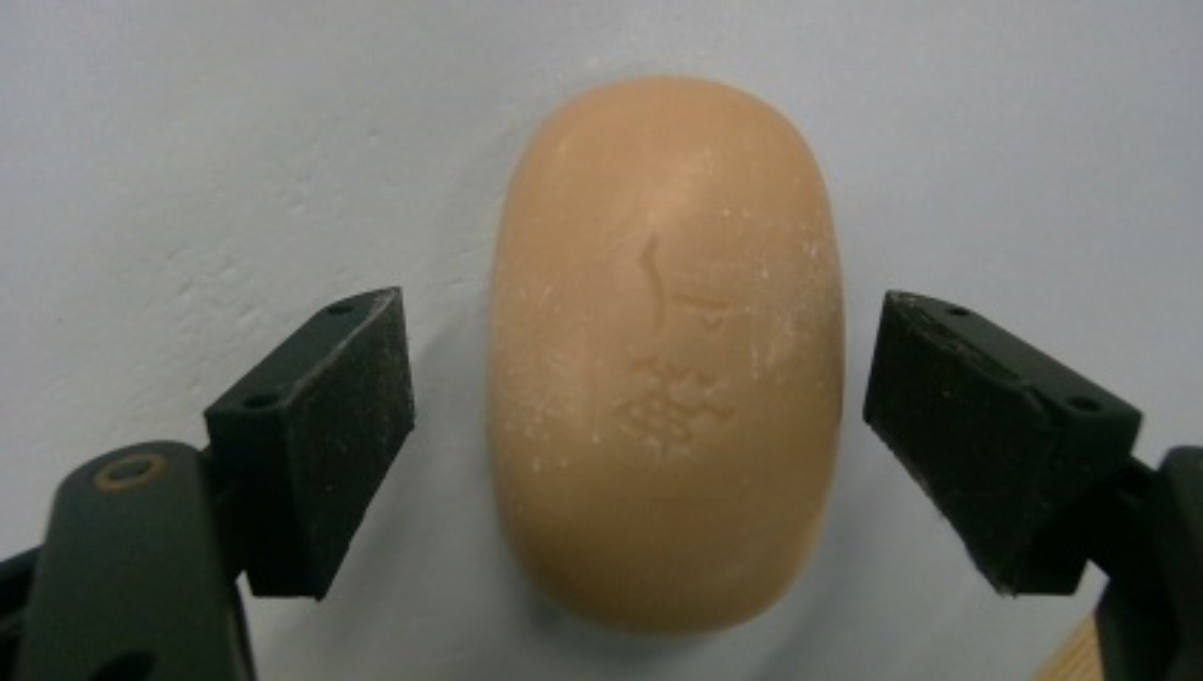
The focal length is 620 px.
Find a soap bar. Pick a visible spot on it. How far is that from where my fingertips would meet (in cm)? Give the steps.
Where the fingertips would meet: pixel (629, 314), depth ≈ 10.8 cm
Soap bar: pixel (665, 333), depth ≈ 9.4 cm
Ahead = object depth - fingertip depth = 9.4 - 10.8 = -1.4 cm
Right of the fingertips ≈ 0.5 cm
Down from the fingertips ≈ 0.3 cm
Straight-line distance = sqrt(ahead^2 + right^2 + down^2) = sqrt((-1.4)^2 + 0.5^2 + 0.3^2) = 1.5 cm
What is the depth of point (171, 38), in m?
0.12
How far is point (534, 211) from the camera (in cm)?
10.0
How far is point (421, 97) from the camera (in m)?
0.12
